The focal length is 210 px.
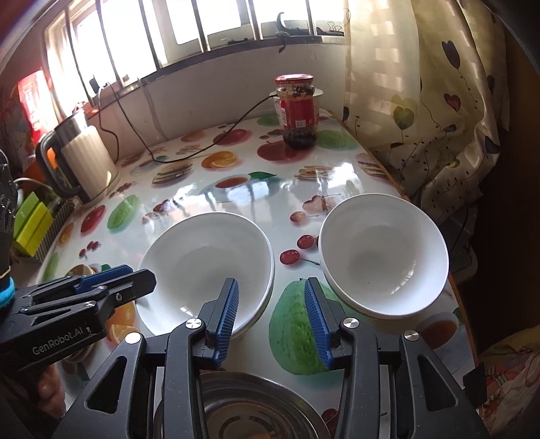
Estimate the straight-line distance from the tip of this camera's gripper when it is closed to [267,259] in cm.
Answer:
2.0

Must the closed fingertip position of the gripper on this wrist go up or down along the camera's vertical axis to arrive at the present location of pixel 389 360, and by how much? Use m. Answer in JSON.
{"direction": "down", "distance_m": 0.017}

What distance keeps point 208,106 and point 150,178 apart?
262 mm

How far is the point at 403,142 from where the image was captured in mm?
358

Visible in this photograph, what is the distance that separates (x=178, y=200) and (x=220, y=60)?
39.2cm

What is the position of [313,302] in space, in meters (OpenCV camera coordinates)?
(0.022, 0.036, 0.096)

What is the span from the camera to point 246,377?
114mm

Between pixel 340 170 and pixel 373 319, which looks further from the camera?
pixel 340 170

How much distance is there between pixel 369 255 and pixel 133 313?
266mm

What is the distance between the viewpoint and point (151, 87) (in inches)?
16.15

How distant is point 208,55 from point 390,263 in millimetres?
586

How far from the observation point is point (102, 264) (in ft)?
0.823

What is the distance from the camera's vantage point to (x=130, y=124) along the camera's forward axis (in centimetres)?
47.4

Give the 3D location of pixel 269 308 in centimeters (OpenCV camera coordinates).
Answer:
(0.0, 7.3, 18.3)

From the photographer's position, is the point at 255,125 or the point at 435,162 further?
the point at 255,125

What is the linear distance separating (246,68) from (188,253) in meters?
0.497

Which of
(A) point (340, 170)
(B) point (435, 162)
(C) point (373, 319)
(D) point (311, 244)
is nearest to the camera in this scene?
(C) point (373, 319)

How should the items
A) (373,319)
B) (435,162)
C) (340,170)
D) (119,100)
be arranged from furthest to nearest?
(119,100) > (435,162) > (340,170) > (373,319)

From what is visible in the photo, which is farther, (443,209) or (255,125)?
(255,125)

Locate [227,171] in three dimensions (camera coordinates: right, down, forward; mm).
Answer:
(-73, -100, 346)

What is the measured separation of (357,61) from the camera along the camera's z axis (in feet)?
1.045

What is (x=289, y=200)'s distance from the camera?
272 mm

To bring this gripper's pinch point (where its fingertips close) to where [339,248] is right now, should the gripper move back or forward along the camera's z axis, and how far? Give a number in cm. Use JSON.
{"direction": "forward", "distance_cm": 3.6}

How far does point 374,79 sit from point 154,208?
0.505m

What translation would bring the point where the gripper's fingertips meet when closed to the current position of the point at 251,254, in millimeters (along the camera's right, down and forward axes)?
(-15, -17, 27)

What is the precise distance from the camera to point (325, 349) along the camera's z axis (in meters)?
0.071

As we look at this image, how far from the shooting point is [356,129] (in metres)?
0.424
